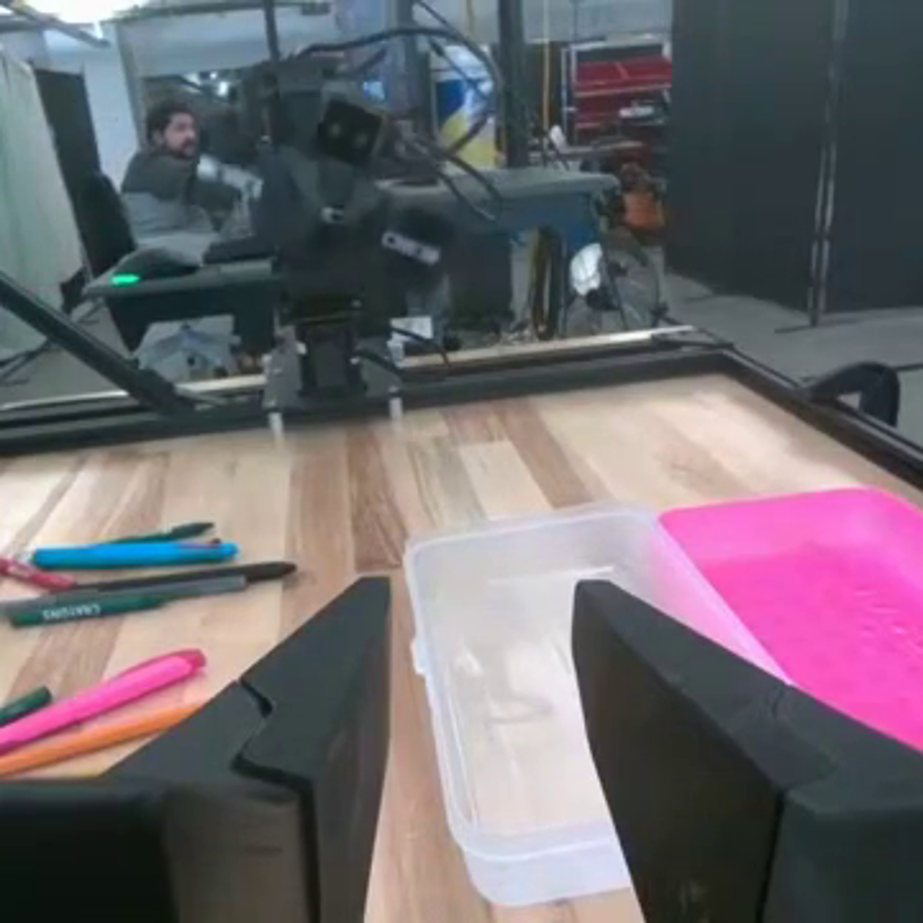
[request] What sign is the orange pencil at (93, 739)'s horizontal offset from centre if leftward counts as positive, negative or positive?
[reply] positive
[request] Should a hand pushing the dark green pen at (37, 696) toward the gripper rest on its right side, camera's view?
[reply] no
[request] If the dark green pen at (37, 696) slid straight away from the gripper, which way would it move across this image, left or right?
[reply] left
